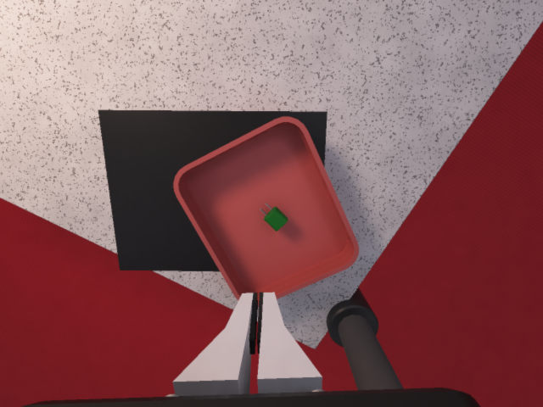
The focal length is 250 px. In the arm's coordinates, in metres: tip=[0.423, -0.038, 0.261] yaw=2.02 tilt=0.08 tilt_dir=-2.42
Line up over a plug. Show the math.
Plug: pixel (275, 218)
Where the gripper would land: (269, 192)
Error right in the picture ≈ 0.009 m
Error up in the picture ≈ -0.037 m
Picture right, in the arm's axes = (cos(yaw), sin(yaw)) = (cos(2.02), sin(2.02)) = (-0.434, 0.901)
Picture up, in the arm's axes = (-sin(yaw), cos(yaw)) = (-0.901, -0.434)
Move = error right × picture right + error up × picture up = 0.009 × (-0.434, 0.901) + (-0.037) × (-0.901, -0.434) = (0.029, 0.024) m
New position = tip + move = (0.423, -0.038) + (0.029, 0.024) = (0.452, -0.014) m
Distance to move = √(0.029² + 0.024²) = 0.038 m
Lined up already (within 0.02 m)? 0.038 ≥ 0.02, so no
